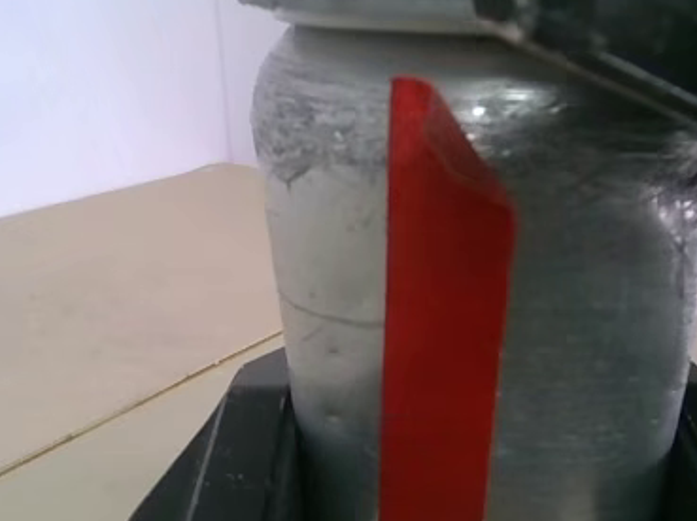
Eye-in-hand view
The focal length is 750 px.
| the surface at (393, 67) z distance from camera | 2.3 inches |
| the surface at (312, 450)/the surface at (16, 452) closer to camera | the surface at (312, 450) |
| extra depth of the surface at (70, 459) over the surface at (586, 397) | 8.9 inches |
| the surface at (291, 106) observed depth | 2.5 inches |
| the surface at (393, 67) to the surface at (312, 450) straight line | 1.4 inches |
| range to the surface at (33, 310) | 17.8 inches |
